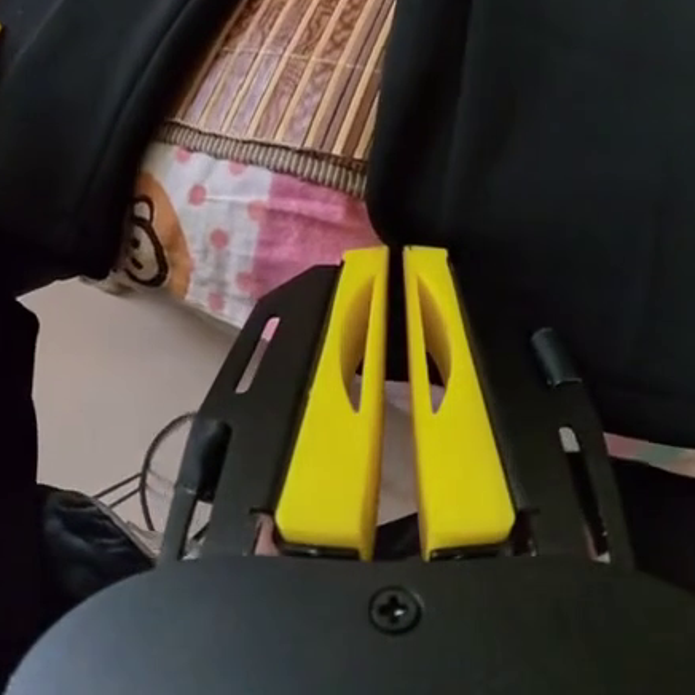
The z-distance from the camera to the point at 112,2 is 7 inches.
From the lens, the point at 361,238 is about 7 inches away.
The point at 238,77 has a depth from the camera of 7 inches.
Relative to the camera, the point at 378,660 sits at a depth of 2 inches.
The distance from the camera to the point at 665,488 is 8 inches.
